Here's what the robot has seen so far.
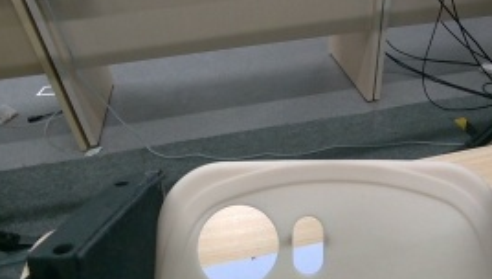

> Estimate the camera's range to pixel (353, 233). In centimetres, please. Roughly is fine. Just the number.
8
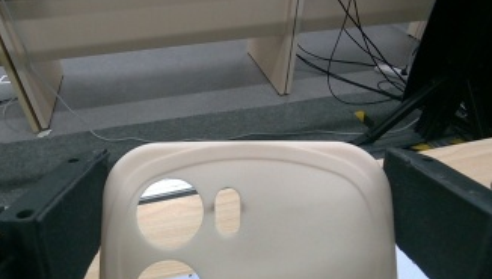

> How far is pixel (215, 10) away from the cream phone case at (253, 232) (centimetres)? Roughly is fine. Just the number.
144
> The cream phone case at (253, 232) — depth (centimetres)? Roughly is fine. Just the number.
9
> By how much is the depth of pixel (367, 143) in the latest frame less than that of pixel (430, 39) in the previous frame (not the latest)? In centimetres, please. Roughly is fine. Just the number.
75
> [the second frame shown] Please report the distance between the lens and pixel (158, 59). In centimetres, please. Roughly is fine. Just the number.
208
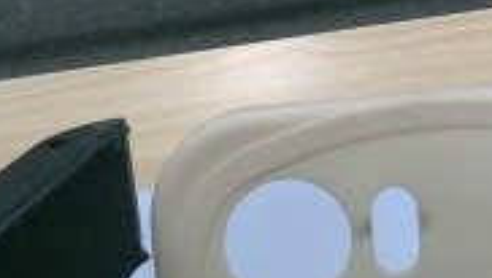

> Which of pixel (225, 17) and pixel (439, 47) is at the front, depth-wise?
pixel (439, 47)
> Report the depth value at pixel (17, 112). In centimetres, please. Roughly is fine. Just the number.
31
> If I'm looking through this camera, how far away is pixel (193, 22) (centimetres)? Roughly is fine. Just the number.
135
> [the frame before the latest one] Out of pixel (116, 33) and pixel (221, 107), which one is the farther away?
pixel (221, 107)
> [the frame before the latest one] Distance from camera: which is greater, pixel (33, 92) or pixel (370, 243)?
pixel (33, 92)
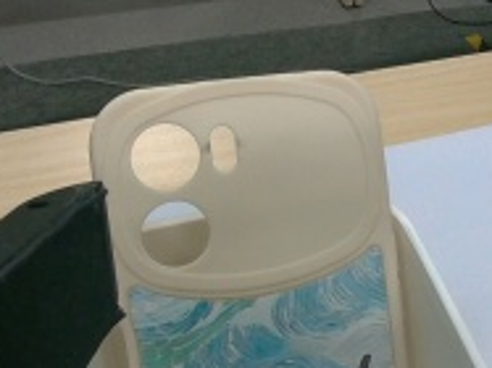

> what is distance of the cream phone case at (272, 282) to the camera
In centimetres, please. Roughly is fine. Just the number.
16
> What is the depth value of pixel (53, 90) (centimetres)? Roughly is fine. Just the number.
147
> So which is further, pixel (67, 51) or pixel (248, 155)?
pixel (67, 51)
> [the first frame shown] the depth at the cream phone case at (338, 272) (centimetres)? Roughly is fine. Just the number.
8
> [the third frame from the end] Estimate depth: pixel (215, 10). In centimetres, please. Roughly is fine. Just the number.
140
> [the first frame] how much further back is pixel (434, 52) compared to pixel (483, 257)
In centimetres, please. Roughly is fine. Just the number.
193
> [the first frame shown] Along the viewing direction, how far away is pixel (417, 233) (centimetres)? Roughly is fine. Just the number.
8
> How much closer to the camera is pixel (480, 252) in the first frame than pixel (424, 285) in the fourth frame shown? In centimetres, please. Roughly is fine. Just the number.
8
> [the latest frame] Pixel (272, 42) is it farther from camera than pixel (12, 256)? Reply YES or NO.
YES
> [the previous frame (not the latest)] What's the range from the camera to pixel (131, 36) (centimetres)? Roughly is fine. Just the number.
135
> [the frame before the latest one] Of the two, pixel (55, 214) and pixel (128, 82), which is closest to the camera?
pixel (55, 214)
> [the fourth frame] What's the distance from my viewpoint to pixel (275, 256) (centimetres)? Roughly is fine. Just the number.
16
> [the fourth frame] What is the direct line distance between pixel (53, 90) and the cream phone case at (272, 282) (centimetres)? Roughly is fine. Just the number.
142
